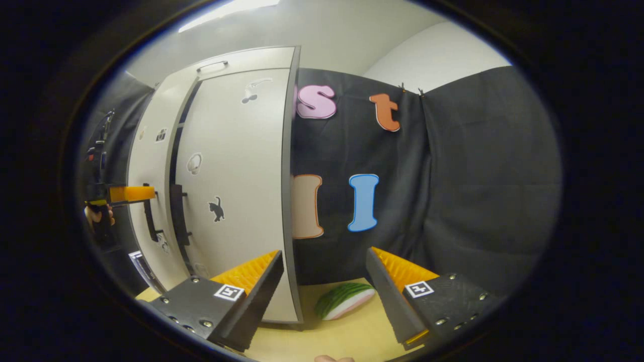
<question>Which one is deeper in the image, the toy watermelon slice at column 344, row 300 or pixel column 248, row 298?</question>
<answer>toy watermelon slice at column 344, row 300</answer>
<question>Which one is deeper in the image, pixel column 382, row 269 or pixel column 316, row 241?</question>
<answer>pixel column 316, row 241</answer>
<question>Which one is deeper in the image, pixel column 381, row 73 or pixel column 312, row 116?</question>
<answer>pixel column 381, row 73</answer>
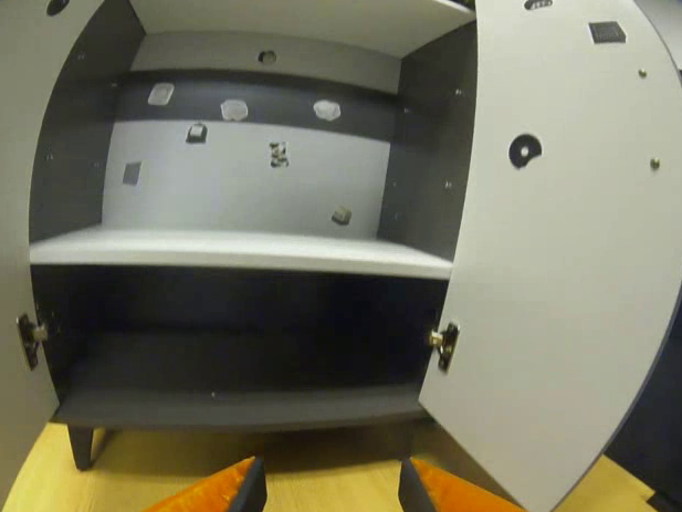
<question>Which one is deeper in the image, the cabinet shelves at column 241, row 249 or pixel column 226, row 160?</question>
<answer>pixel column 226, row 160</answer>
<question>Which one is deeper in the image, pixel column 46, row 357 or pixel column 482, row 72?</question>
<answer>pixel column 482, row 72</answer>
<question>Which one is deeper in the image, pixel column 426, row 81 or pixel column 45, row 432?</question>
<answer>pixel column 426, row 81</answer>
